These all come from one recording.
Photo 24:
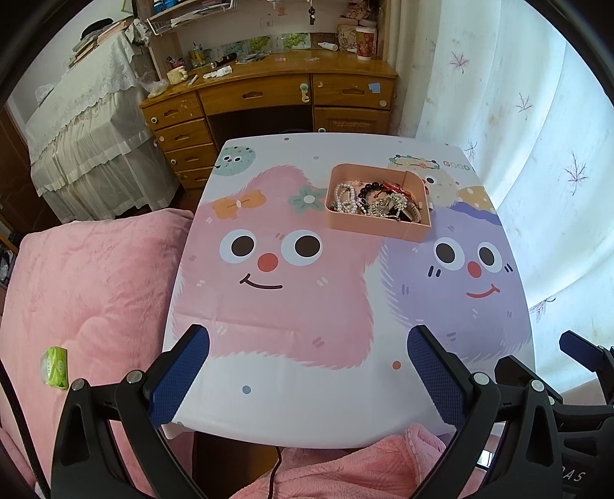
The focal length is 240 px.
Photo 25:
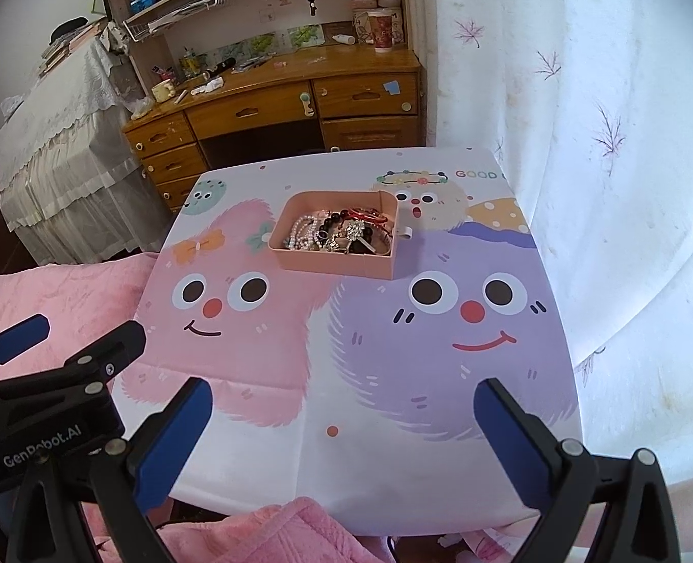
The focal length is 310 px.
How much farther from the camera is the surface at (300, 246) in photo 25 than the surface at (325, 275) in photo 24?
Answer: 11.0 cm
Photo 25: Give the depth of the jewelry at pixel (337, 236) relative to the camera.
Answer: 45.2 cm
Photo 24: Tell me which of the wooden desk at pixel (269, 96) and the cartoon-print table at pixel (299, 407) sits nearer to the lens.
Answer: the cartoon-print table
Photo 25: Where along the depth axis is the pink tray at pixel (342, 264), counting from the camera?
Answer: 42.0 cm
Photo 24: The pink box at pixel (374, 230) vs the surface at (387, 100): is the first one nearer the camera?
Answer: yes
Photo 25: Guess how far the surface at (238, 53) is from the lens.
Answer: 116.5 cm
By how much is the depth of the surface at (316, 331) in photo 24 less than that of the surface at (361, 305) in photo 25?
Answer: 8.3 cm
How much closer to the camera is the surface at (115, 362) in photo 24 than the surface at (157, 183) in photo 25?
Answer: 78.1 cm
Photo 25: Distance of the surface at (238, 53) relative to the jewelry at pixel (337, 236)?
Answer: 137.3 cm
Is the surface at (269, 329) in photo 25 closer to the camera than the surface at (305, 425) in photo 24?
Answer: no
